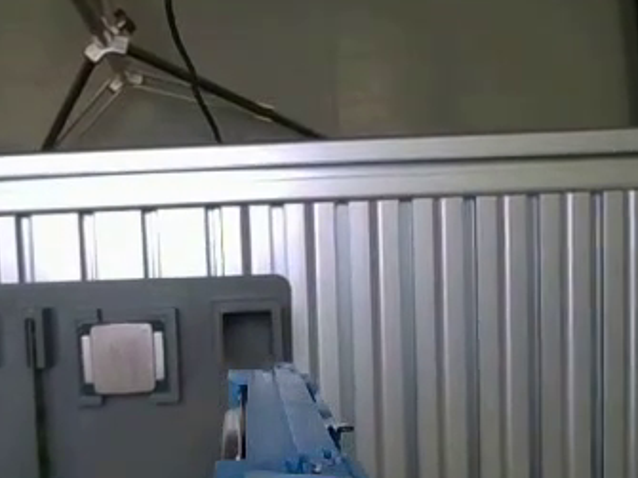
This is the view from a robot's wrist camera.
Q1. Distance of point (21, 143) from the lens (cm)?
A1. 124.4 cm

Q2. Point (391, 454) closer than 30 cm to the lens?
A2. no

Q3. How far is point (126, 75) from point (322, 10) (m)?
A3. 0.364 m

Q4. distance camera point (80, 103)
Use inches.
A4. 45.6 in

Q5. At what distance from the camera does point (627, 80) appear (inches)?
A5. 53.6 in

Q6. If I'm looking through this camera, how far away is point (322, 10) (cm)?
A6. 130.2 cm

